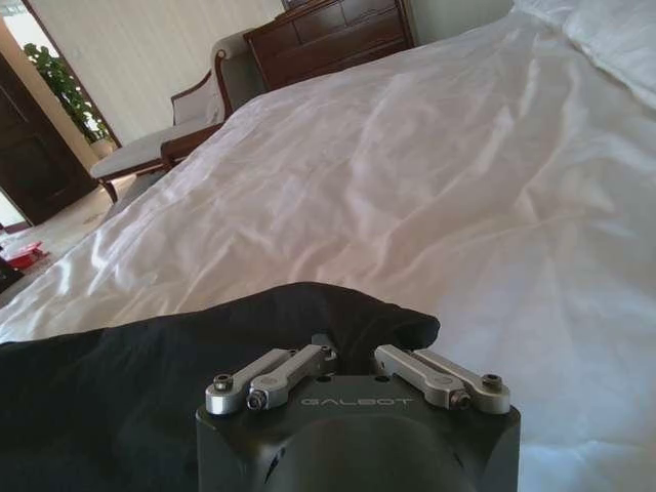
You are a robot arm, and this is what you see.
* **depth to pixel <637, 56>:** 19.6 inches
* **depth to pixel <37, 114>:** 175.8 inches
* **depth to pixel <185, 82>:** 149.6 inches
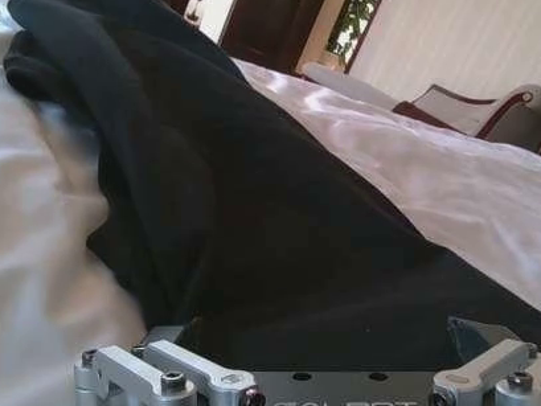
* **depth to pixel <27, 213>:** 8.6 inches
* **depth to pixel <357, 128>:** 25.3 inches
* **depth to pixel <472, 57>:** 152.7 inches
